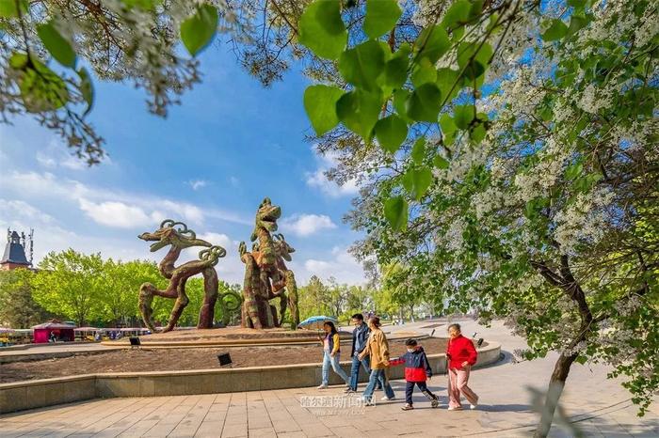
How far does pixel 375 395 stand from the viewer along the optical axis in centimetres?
929

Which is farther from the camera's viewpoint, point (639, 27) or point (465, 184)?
point (465, 184)

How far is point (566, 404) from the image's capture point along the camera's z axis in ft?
2.89

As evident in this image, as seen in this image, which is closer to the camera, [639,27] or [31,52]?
[31,52]

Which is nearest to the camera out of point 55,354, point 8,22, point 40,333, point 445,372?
point 8,22

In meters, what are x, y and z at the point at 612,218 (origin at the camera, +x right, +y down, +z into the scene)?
(3.11, -0.01, 4.72)

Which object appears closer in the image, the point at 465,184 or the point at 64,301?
the point at 465,184

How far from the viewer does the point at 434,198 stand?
5.18m

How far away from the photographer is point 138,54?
1273mm

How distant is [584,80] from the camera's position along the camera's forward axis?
3.28m

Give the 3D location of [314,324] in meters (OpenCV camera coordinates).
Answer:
(-1.30, 9.45, 38.28)

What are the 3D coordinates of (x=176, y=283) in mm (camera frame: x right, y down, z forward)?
(-7151, 3014, 20062)

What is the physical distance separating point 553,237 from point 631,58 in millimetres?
1819

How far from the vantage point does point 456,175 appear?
375 centimetres

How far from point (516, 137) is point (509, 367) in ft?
37.4

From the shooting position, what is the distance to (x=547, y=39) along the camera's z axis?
6.82ft

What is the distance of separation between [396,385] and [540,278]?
6543mm

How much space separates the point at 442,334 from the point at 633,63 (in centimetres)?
3212

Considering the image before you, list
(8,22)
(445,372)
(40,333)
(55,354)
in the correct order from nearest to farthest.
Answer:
(8,22) < (445,372) < (55,354) < (40,333)

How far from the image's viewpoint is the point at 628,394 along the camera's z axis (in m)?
9.07

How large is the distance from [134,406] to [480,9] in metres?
9.95

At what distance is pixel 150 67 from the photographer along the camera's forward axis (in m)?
1.16

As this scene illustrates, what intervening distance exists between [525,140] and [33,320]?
6437 centimetres
